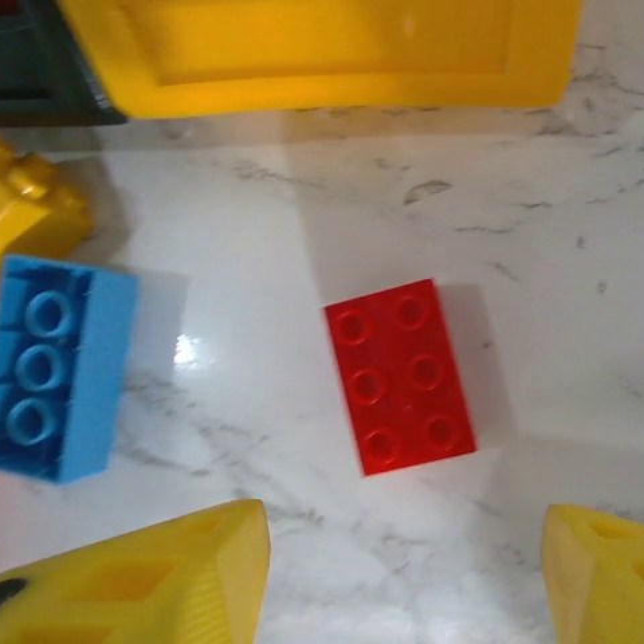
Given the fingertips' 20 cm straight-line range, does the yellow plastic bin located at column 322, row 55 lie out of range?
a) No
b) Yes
a
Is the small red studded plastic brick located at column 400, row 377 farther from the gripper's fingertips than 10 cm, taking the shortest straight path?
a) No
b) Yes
a
